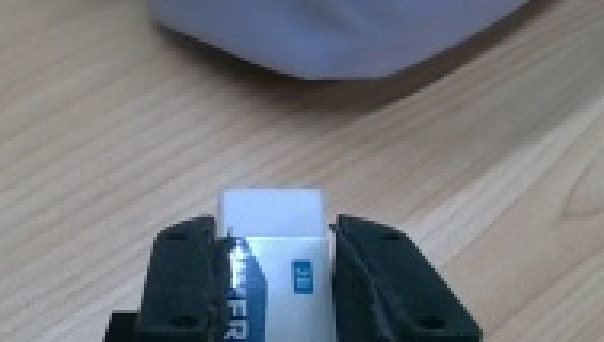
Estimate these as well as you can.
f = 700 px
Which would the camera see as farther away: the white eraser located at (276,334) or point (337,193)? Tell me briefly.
Farther: point (337,193)
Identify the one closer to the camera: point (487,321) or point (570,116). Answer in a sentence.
That would be point (487,321).
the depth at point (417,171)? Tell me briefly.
201 millimeters or so.
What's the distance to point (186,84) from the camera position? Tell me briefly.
About 215 millimeters from the camera.
